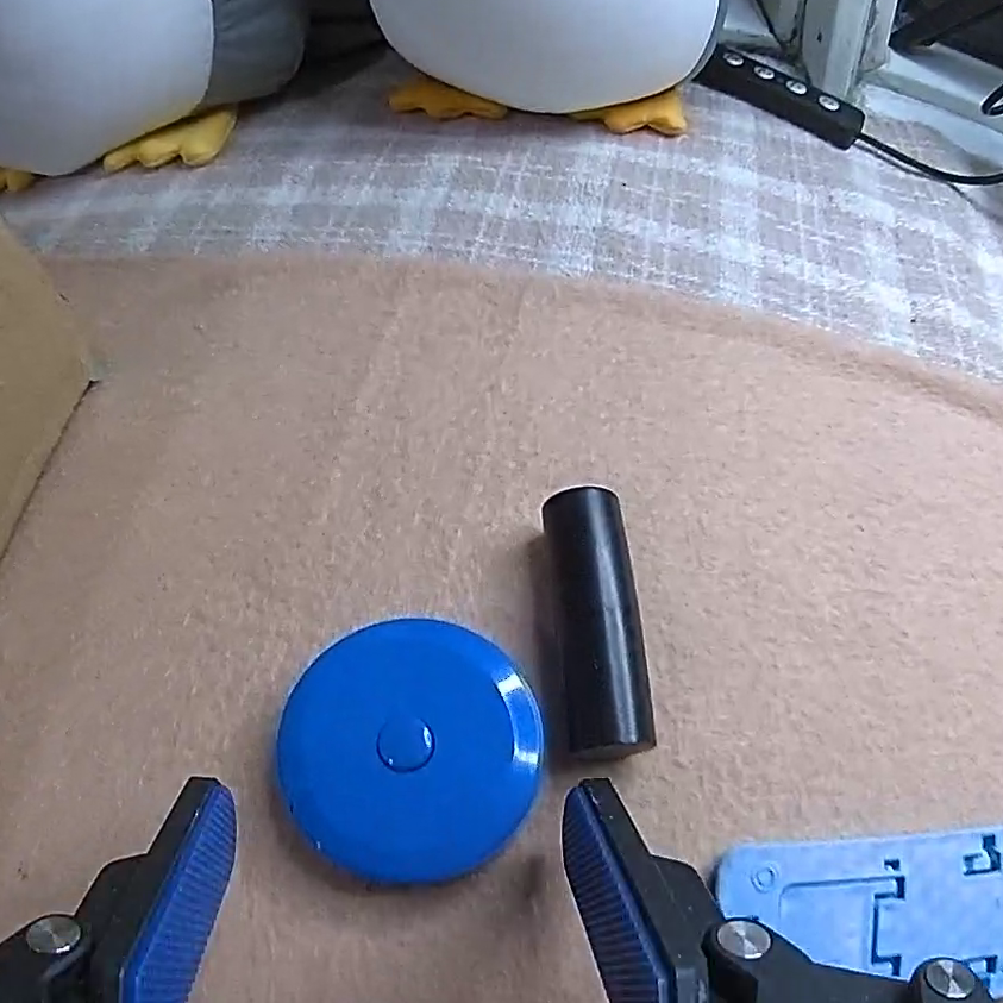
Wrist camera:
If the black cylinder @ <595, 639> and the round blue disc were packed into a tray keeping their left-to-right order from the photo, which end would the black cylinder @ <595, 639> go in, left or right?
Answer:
right
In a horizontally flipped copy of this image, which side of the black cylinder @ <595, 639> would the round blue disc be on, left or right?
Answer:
right
